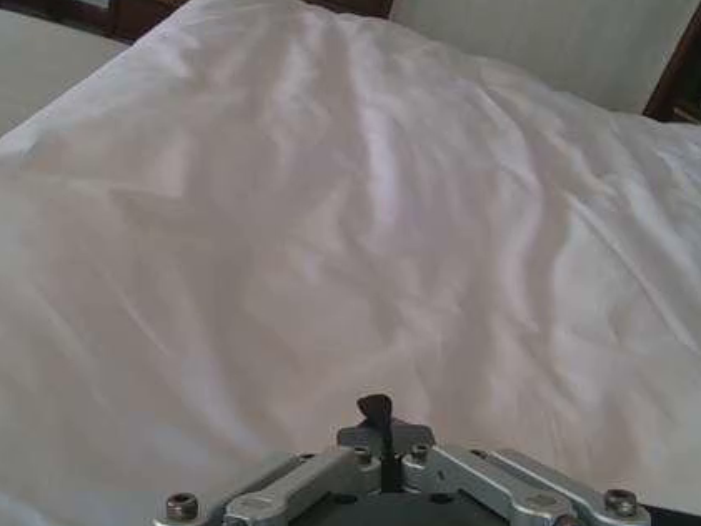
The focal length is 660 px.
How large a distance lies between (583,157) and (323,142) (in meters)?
0.448

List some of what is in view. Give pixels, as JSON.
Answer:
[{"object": "black fabric", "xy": [378, 408]}]

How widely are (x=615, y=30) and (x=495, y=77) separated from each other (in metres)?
2.477

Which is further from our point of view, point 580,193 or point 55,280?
point 580,193

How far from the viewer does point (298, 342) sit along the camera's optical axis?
0.327m

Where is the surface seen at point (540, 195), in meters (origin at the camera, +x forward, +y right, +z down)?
(0.646, 0.185, -0.065)

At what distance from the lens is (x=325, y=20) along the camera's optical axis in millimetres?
1248

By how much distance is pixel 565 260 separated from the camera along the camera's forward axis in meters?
0.534

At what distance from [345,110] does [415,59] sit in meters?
0.467

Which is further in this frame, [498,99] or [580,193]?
[498,99]

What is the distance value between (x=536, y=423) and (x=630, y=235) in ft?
1.170

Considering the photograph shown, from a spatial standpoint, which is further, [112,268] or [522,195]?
[522,195]

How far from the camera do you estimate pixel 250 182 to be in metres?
0.457

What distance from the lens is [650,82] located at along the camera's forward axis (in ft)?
11.504

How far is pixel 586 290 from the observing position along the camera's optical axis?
493mm

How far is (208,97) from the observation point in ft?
1.848

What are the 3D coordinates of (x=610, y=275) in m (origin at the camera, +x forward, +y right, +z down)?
(0.524, 0.206, 0.010)

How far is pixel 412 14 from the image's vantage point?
331.7 cm
